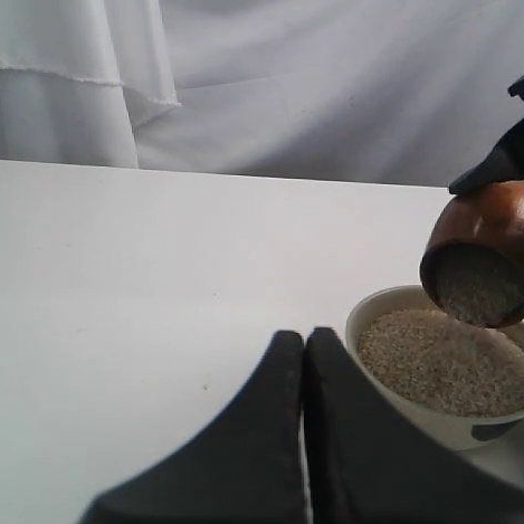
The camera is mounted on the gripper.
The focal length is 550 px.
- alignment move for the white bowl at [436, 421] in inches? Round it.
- Translate 3 inches right and 5 inches down.
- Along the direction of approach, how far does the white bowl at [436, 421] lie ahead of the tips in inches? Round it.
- Approx. 6 inches.
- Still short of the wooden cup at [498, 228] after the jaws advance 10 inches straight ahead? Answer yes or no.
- No
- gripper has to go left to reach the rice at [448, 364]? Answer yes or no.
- No
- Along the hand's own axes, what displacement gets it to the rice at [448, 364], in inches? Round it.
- It's 4 inches right, 5 inches down and 9 inches forward in the gripper's frame.
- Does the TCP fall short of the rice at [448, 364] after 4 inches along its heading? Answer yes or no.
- Yes
